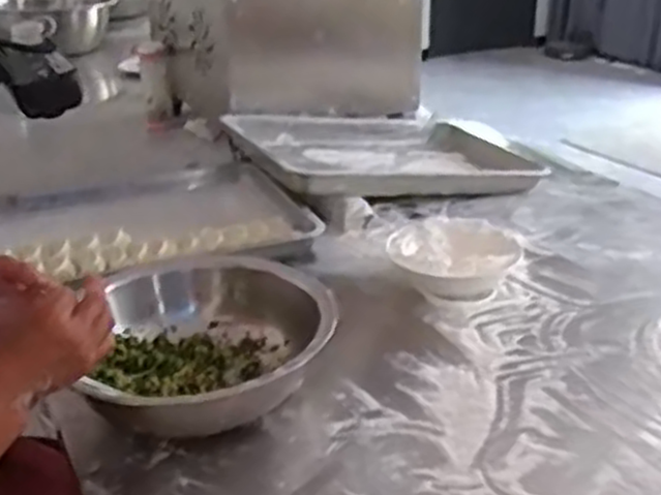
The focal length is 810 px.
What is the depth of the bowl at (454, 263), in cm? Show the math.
Opposite edges: (385, 246), (522, 256)
True span ≈ 18.1 cm
Apparent span = √((522 - 385)² + (256 - 246)²) = 137 px
Depth = focal length × true span / apparent span = 810 × 18.1 / 137 = 107.0 cm
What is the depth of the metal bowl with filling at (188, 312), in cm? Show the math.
Opposite edges: (74, 388), (337, 307)
True span ≈ 28.7 cm
Apparent span = √((337 - 74)² + (388 - 307)²) = 275 px
Depth = focal length × true span / apparent span = 810 × 28.7 / 275 = 84.5 cm
